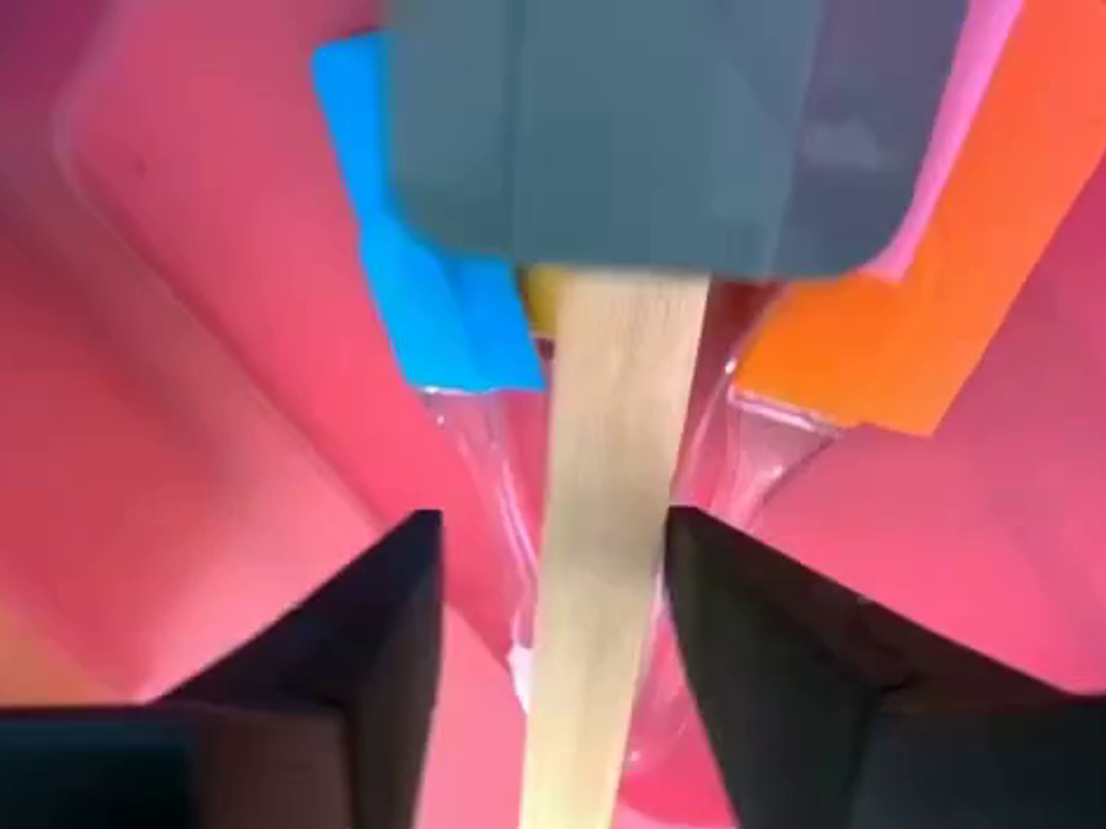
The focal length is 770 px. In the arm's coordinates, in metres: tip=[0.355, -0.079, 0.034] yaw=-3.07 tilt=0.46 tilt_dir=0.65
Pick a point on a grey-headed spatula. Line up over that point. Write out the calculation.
Grey-headed spatula: pixel (607, 142)
Going straight down, the gripper lands at: (570, 545)
Error right in the image ≈ 0.000 m
Error up in the image ≈ 0.056 m
Image right, in the arm's axes = (cos(yaw), sin(yaw)) = (cos(-3.07), sin(-3.07)) = (-0.997, -0.072)
Image up, in the arm's axes = (-sin(yaw), cos(yaw)) = (0.072, -0.997)
Move = error right × image right + error up × image up = 0.000 × (-0.997, -0.072) + 0.056 × (0.072, -0.997) = (0.004, -0.056) m
New position = tip + move = (0.355, -0.079) + (0.004, -0.056) = (0.359, -0.135) m
Length of the move = √(0.004² + (-0.056)²) = 0.056 m
Lined up before moving (within 0.02 m)? 0.056 ≥ 0.02, so no
